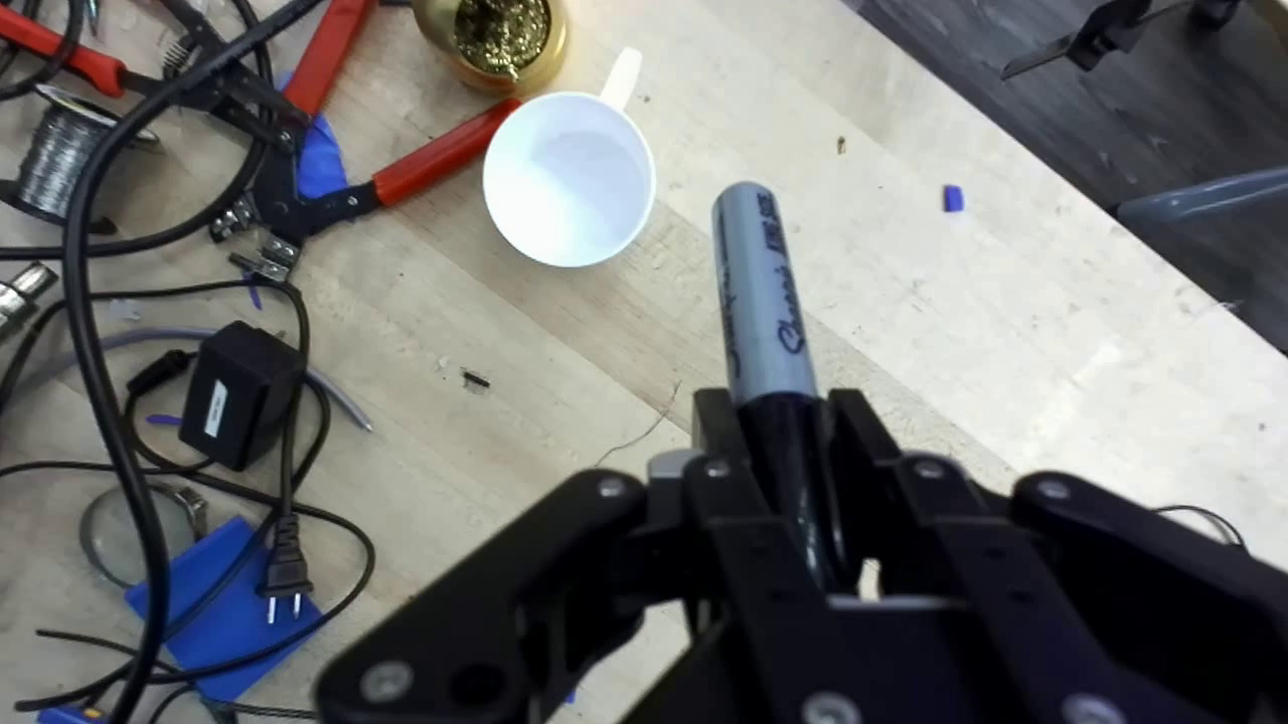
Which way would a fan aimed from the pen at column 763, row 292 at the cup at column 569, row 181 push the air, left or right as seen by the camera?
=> left
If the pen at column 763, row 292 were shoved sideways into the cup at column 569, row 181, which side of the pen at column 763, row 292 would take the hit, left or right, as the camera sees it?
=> left
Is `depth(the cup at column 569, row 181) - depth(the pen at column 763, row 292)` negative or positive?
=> positive
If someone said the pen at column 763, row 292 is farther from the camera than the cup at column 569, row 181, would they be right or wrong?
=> wrong
